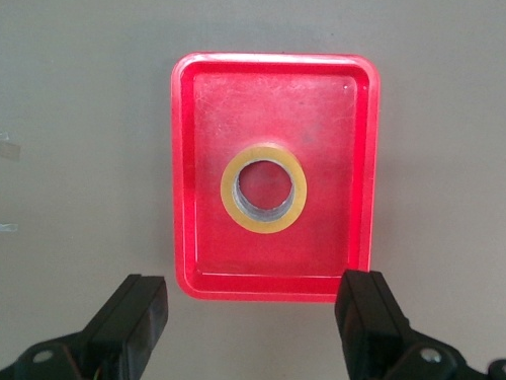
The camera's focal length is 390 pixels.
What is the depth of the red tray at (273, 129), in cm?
52.4
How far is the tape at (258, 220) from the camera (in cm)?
50.0
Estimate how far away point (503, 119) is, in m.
0.523
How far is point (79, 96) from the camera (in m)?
0.530
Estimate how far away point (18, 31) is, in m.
0.518
